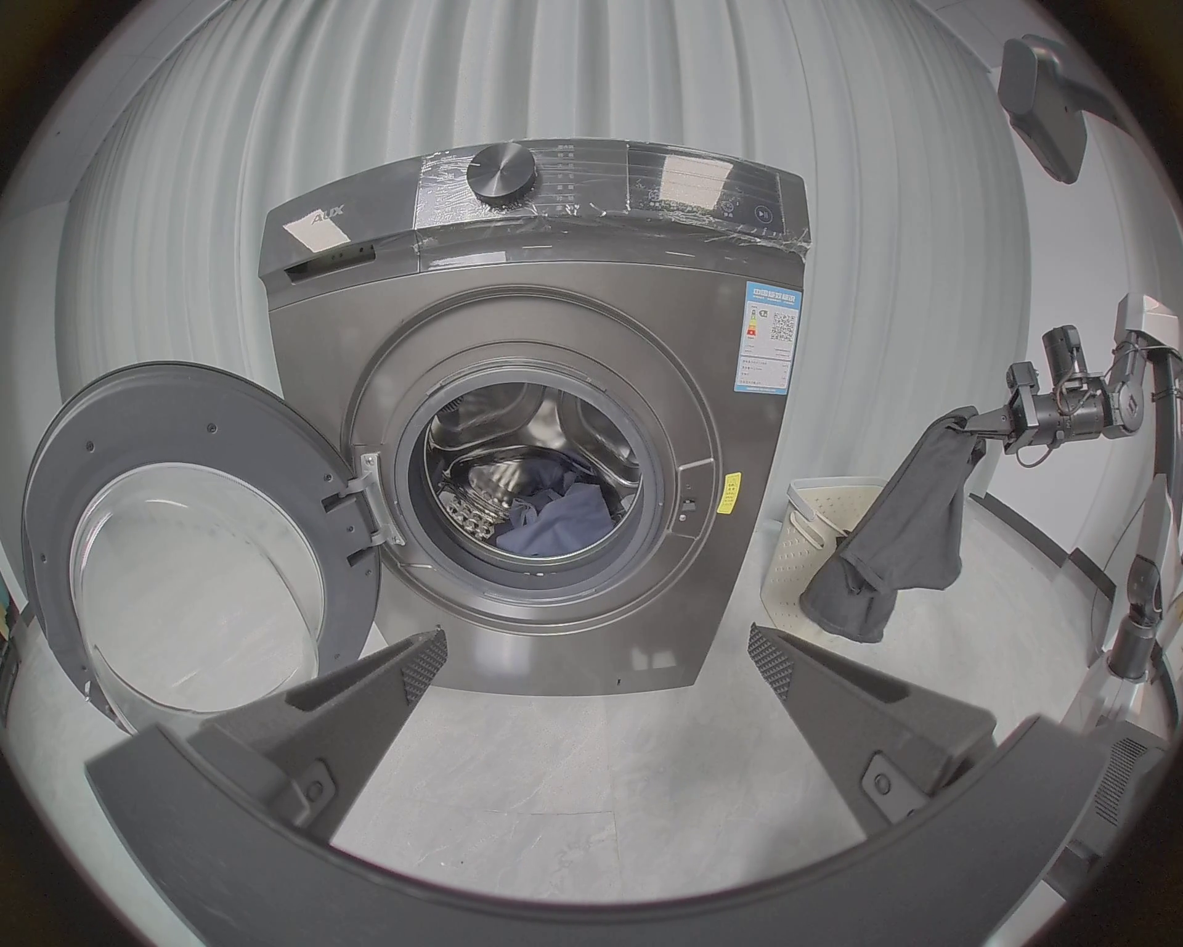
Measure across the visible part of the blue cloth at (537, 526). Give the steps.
Actual size ≈ 21.2 cm
Edges: (496, 538), (607, 508)
Size in the image = √((607 − 496)² + (538 − 508)²) = 115 px
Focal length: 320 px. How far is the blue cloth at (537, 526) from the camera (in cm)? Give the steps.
Distance = focal length × actual size ÷ size in the image = 320 × 21.2 ÷ 115 = 59.0 cm
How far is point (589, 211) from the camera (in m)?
0.222
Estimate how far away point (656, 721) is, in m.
0.517
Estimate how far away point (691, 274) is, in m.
0.254
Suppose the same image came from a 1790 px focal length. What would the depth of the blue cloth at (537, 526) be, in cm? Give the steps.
Distance = focal length × actual size ÷ size in the image = 1790 × 21.2 ÷ 115 = 330.0 cm
